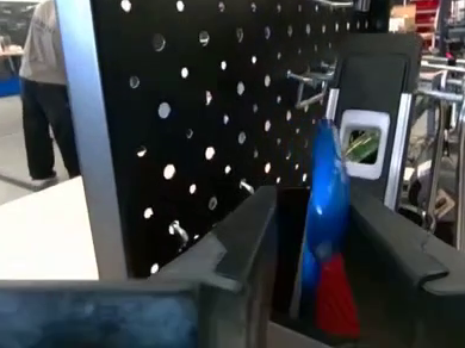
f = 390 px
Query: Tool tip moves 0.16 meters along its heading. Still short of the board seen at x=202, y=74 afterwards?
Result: no
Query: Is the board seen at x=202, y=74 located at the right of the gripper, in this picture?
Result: no
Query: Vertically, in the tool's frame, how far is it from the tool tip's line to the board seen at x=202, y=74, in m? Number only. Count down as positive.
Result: -0.024
